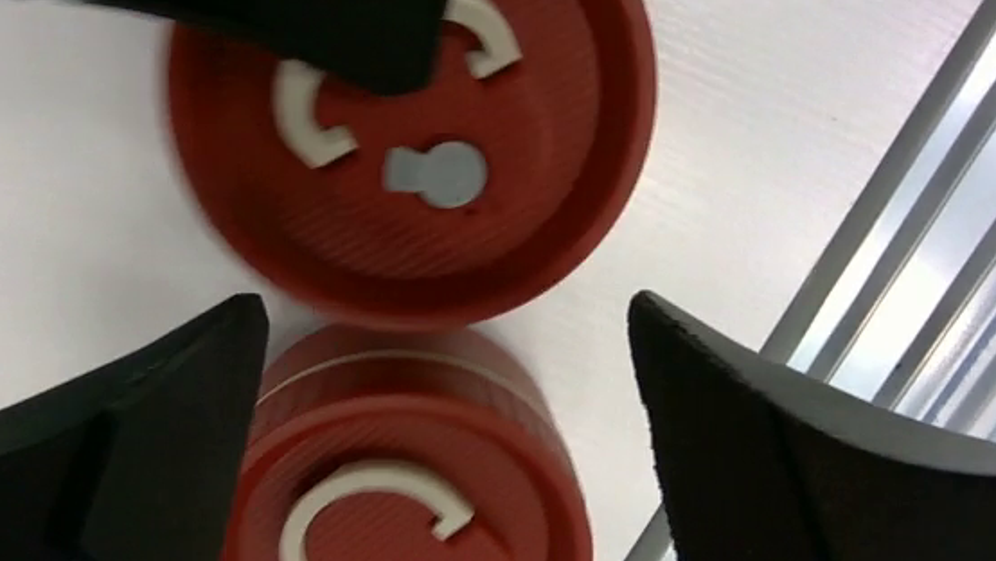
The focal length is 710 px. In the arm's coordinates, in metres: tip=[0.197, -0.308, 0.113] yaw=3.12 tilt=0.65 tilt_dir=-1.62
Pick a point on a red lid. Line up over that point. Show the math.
Red lid: pixel (430, 209)
Going straight down, the gripper lands at: (440, 273)
Gap right in the image ≈ -0.002 m
Gap up in the image ≈ 0.017 m
Image right, in the arm's axes = (cos(yaw), sin(yaw)) = (cos(3.12), sin(3.12)) = (-1.000, 0.022)
Image up, in the arm's axes = (-sin(yaw), cos(yaw)) = (-0.022, -1.000)
Move = gap right × image right + gap up × image up = -0.002 × (-1.000, 0.022) + 0.017 × (-0.022, -1.000) = (0.002, -0.017) m
Target = tip + move = (0.197, -0.308) + (0.002, -0.017) = (0.199, -0.325) m
Distance to move = √(0.002² + (-0.017)²) = 0.017 m
Already lined up (within 0.02 m)? 0.017 < 0.02, so yes
